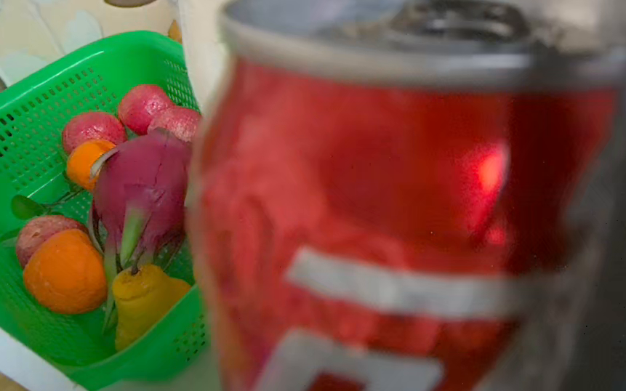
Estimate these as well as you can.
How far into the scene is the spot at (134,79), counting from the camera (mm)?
664 mm.

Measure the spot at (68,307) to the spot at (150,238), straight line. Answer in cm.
7.9 cm.

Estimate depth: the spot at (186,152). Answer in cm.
51.9 cm.

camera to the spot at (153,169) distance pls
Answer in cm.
50.1 cm.

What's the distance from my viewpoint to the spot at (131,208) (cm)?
48.5 cm.

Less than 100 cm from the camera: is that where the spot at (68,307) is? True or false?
True.

